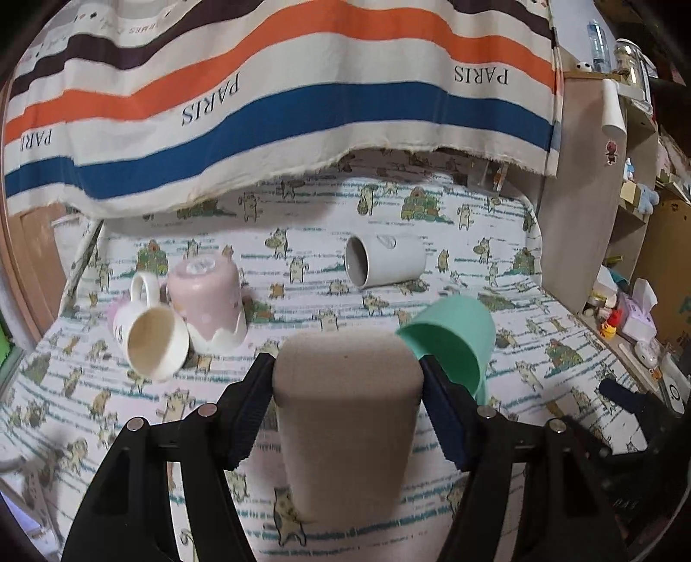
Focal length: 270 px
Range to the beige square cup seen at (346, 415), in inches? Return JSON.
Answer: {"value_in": 3.8}
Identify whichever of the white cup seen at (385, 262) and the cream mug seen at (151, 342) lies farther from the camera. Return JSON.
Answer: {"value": "white cup"}
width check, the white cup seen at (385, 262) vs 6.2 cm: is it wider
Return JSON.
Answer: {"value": true}
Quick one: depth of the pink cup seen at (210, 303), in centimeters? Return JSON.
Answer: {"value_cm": 24.2}
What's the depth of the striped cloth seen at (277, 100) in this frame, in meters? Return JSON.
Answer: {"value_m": 0.253}
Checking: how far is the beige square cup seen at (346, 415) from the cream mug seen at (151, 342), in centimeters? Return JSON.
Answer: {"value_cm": 25.9}
